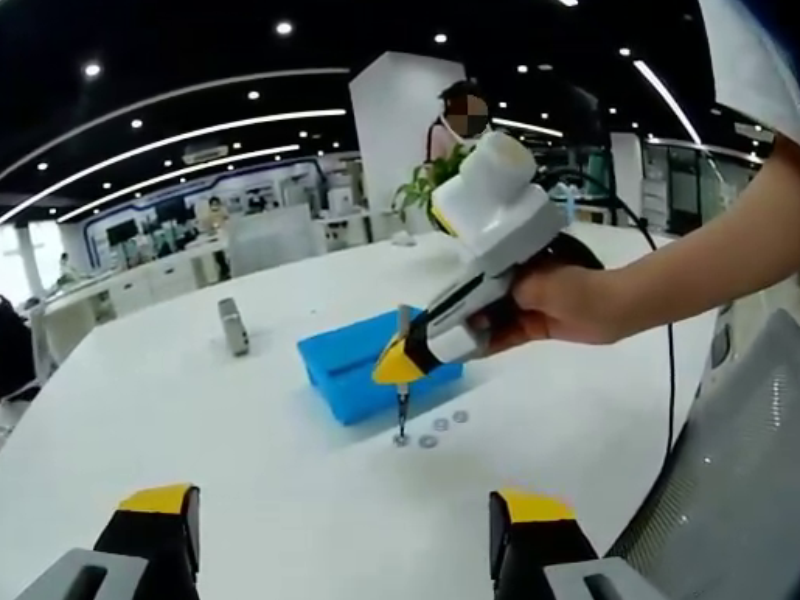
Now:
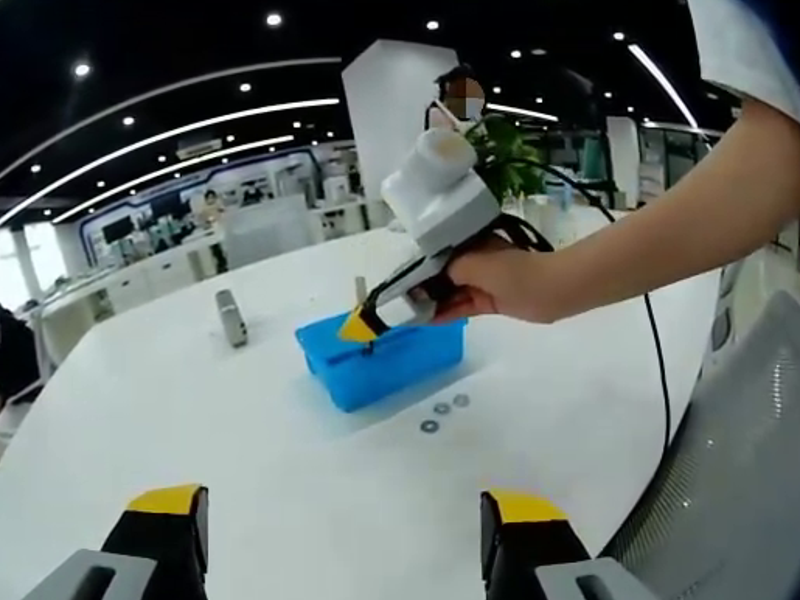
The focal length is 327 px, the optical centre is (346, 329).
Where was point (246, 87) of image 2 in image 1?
[254, 95]
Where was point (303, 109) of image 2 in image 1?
[310, 119]
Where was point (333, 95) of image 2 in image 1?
[340, 106]
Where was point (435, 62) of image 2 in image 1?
[443, 76]
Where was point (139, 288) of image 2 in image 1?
[141, 291]
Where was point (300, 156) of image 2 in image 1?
[306, 165]
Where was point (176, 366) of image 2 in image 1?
[176, 371]
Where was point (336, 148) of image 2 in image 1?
[341, 159]
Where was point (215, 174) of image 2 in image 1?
[220, 181]
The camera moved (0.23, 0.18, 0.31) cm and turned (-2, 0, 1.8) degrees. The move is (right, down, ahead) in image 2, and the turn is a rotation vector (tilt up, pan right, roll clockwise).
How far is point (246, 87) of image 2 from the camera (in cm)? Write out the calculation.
In image 1: (254, 95)
Lens distortion: too large to triangulate
Depth by eye ≈ 321.5 cm
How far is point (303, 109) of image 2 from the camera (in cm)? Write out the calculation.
In image 1: (310, 119)
Lens distortion: too large to triangulate
Depth by eye ≈ 411.8 cm
